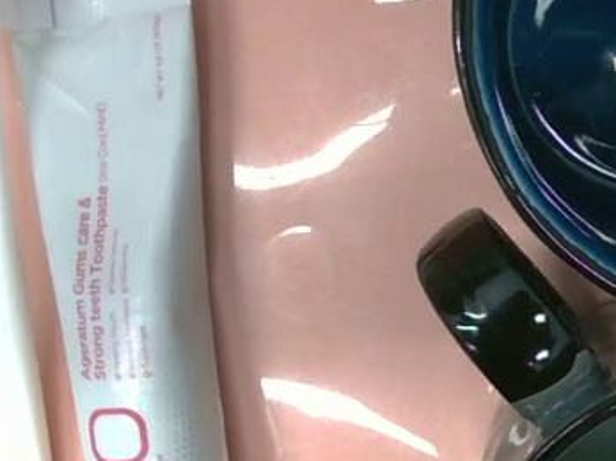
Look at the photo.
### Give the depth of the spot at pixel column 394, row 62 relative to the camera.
189 millimetres

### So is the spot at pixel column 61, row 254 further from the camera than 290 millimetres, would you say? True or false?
false

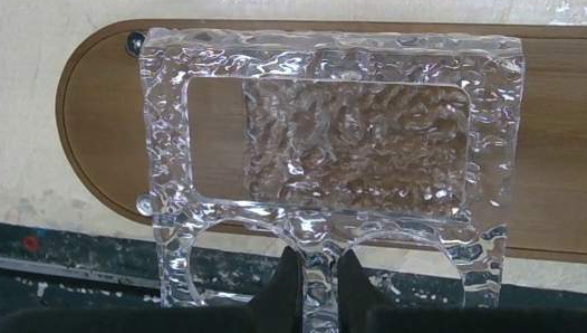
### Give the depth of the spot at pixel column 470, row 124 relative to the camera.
116 millimetres

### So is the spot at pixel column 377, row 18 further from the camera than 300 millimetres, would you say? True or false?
false

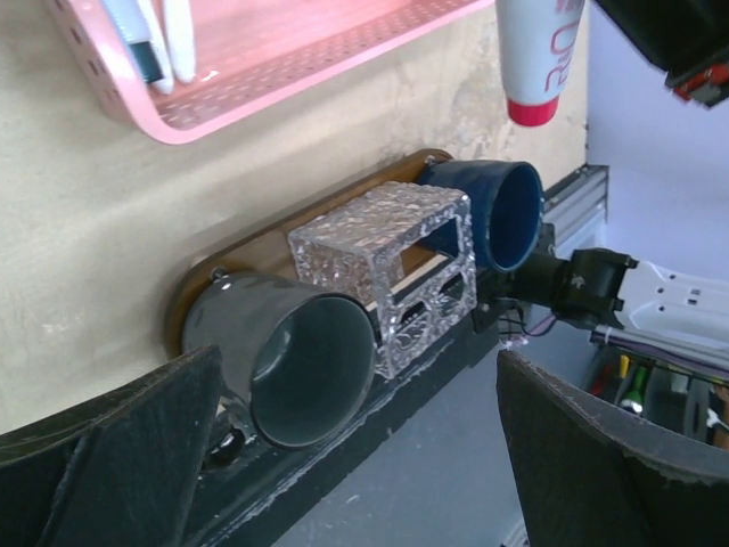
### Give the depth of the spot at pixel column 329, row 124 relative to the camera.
384 millimetres

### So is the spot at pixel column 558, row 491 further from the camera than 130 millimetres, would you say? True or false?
false

